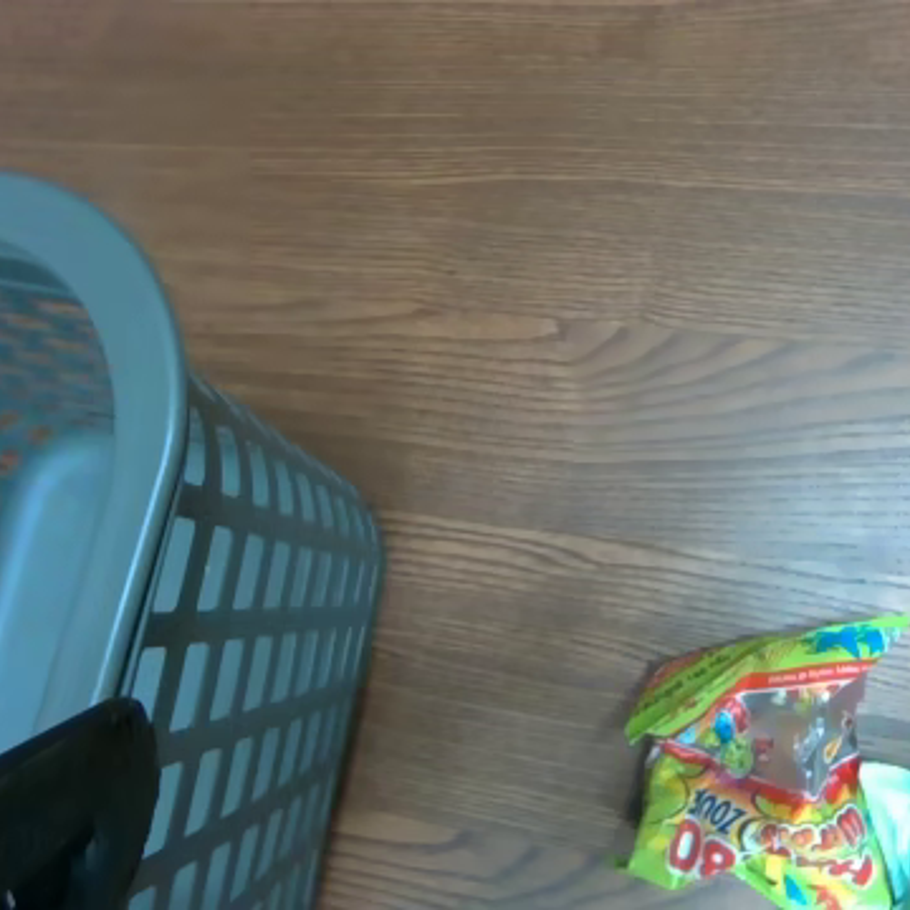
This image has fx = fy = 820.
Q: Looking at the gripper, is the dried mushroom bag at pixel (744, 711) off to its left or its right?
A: The answer is right.
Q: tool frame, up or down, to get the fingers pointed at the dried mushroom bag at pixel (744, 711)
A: Shift down.
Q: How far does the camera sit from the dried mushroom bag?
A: That's 38.4 centimetres.
